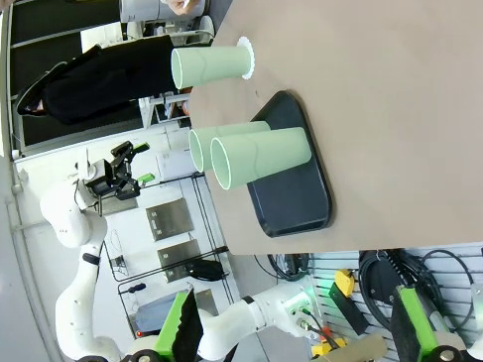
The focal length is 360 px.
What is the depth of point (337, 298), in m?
0.93
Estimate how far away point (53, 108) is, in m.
2.10
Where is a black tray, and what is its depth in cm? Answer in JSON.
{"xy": [292, 198], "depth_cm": 73.1}
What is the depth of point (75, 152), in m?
3.93
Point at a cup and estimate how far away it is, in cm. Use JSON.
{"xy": [243, 159], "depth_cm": 54.6}
